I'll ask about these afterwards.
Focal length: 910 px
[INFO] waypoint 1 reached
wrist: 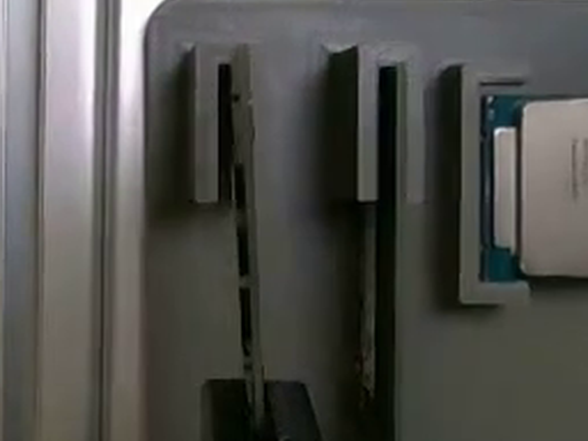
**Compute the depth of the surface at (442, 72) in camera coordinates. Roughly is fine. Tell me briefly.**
Approximately 23cm.

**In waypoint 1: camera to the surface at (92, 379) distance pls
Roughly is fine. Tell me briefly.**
22cm or so.

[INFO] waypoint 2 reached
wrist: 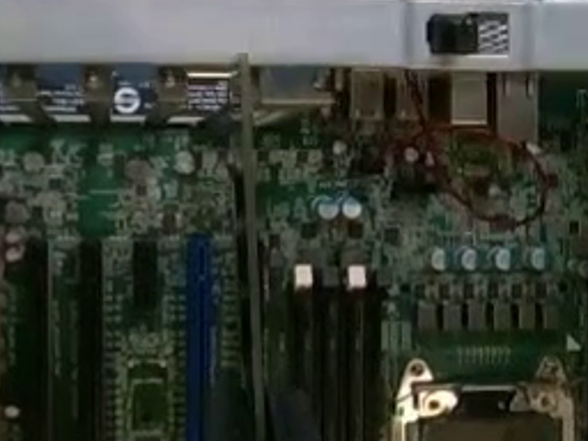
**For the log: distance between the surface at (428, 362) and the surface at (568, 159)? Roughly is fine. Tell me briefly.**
It's about 10cm.

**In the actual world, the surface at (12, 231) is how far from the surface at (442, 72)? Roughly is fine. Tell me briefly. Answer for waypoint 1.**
Around 11cm, point to point.

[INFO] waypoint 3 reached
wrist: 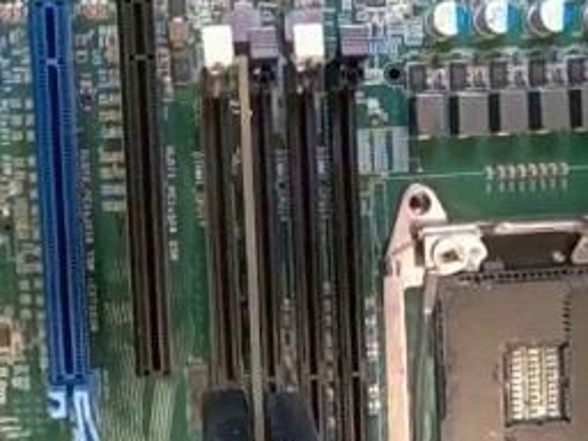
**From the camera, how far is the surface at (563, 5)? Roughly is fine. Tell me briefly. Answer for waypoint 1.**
Its depth is about 24cm.

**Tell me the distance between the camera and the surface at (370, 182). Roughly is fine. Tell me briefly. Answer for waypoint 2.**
That's 37cm.

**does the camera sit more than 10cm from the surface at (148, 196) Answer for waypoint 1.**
yes

